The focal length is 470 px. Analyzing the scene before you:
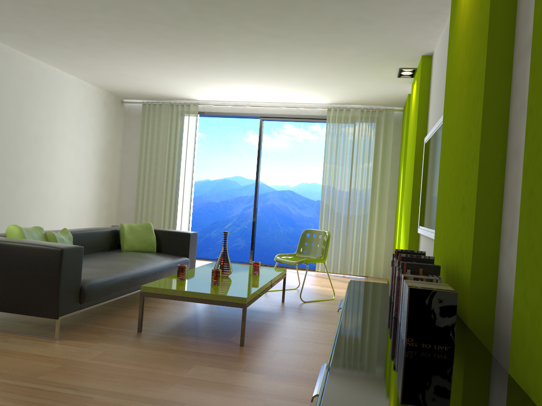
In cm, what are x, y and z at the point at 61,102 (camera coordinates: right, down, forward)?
(-289, -138, 647)

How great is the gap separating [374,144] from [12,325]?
5391 mm

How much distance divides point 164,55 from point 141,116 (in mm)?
2706

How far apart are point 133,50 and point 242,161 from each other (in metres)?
8.59

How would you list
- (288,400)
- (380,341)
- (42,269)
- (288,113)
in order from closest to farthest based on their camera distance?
(380,341), (288,400), (42,269), (288,113)

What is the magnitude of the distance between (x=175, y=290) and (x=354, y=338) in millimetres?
2063

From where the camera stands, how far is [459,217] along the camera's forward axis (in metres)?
2.24

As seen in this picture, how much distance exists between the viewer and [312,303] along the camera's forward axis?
4.95 meters

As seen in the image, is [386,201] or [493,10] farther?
[386,201]

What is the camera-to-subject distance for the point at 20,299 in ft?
10.4

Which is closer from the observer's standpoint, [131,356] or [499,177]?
[499,177]

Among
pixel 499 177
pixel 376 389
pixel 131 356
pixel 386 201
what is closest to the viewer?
pixel 376 389

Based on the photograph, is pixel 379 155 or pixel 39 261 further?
pixel 379 155

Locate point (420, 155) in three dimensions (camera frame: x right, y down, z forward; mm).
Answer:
(1512, -484, 4746)

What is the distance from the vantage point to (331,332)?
12.7ft

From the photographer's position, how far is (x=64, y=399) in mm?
2266

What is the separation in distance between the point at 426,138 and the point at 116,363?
131 inches

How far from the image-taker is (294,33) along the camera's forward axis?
4.41 meters

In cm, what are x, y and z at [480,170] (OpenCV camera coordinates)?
(85, -13, 191)

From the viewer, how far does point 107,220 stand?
7821 millimetres

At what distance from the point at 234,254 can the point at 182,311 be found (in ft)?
31.7

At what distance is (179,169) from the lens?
7.77m

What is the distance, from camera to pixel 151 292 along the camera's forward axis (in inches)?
136
